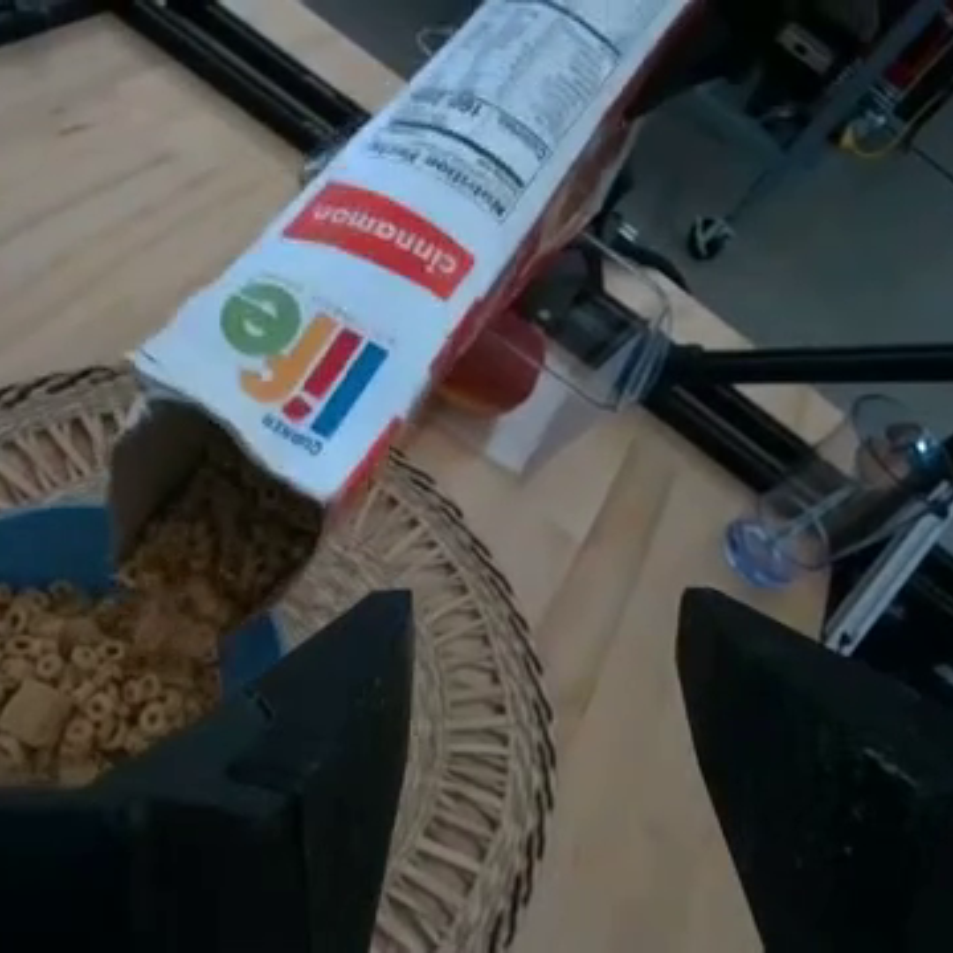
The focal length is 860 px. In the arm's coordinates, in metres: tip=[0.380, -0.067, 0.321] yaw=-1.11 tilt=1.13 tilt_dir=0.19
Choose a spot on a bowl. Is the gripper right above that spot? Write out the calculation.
Bowl: pixel (25, 694)
Where the gripper would land: below the picture
Offset right in the picture ≈ -0.064 m
Offset up in the picture ≈ 0.103 m
Picture right, in the arm's axes = (cos(yaw), sin(yaw)) = (cos(-1.11), sin(-1.11)) = (0.445, -0.896)
Picture up, in the arm's axes = (-sin(yaw), cos(yaw)) = (0.896, 0.445)
Move = offset right × picture right + offset up × picture up = -0.064 × (0.445, -0.896) + 0.103 × (0.896, 0.445) = (0.064, 0.103) m
New position = tip + move = (0.380, -0.067) + (0.064, 0.103) = (0.444, 0.036) m
Distance to move = √(0.064² + 0.103²) = 0.121 m
Lined up (within 0.02 m)? 0.121 ≥ 0.02, so no
